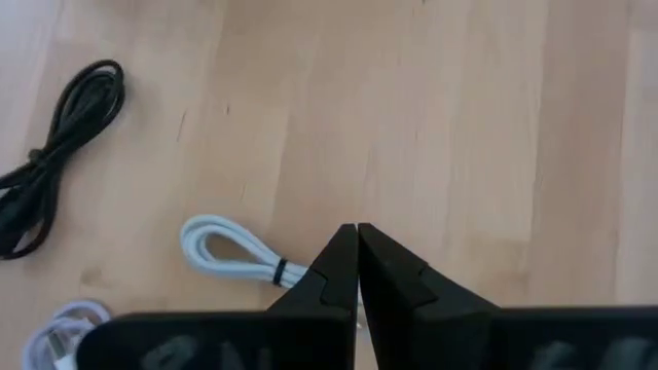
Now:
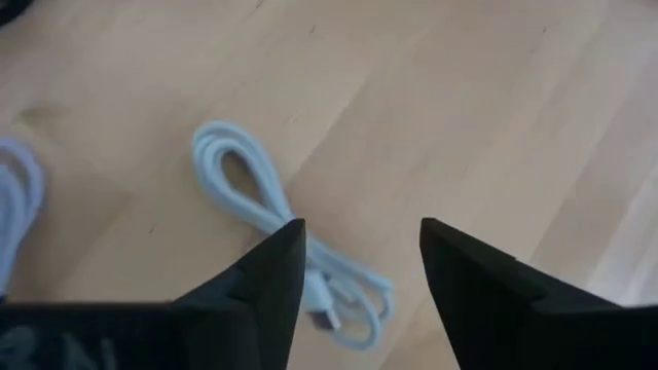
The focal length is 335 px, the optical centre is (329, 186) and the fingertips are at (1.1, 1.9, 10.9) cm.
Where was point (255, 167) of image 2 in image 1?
[232, 236]
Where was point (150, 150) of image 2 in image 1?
[161, 261]
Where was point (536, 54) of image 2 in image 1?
out of view
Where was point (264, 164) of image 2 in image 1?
[238, 231]
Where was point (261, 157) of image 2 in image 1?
[233, 227]
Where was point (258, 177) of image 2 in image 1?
[238, 242]
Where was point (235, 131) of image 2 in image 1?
[205, 218]
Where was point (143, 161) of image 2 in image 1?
[160, 271]
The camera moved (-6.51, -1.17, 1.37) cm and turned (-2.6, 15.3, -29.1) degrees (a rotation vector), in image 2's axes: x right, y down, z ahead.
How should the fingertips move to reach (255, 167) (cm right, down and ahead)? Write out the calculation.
Match in image 1: (232, 236)
Lens distortion: small
With the camera's turn undone = (232, 236) rotated by (2.6, -15.3, 29.1) degrees = (118, 142)
Parallax in x = 118 - 255 = -137 px
Pixels from centre = 118 - 329 = -211 px
Depth = (focal length · move right - pixels from centre · move ahead) / parallax = (335 · (-6.51) - (-211) · 1.37) / (-137) = (-2180.85 - (-289.07)) / (-137) = -1891.78 / (-137) = 13.8 cm
Right of the camera = (x - centre x) · depth / focal length = (255 - 329) · 13.8 / 335 = -3.0 cm
Down from the camera = (y - centre y) · depth / focal length = (167 - 186) · 13.8 / 335 = -0.8 cm
Offset = (right, down, depth) - fingertips = (-3.0, -0.8, 13.8) - (1.1, 1.9, 10.9) = (-4.1, -2.7, 2.9) cm
Between the fingers? no
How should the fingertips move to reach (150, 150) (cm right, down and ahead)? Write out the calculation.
Match in image 1: (161, 261)
Lens distortion: small
With the camera's turn undone = (161, 261) rotated by (2.6, -15.3, 29.1) degrees = (16, 125)
Parallax in x = 16 - 150 = -134 px
Pixels from centre = 16 - 329 = -313 px
Depth = (focal length · move right - pixels from centre · move ahead) / parallax = (335 · (-6.51) - (-313) · 1.37) / (-134) = (-2180.85 - (-428.81)) / (-134) = -1752.04 / (-134) = 13.1 cm
Right of the camera = (x - centre x) · depth / focal length = (150 - 329) · 13.1 / 335 = -7.0 cm
Down from the camera = (y - centre y) · depth / focal length = (150 - 186) · 13.1 / 335 = -1.4 cm
Offset = (right, down, depth) - fingertips = (-7.0, -1.4, 13.1) - (1.1, 1.9, 10.9) = (-8.1, -3.3, 2.2) cm
Between the fingers? no
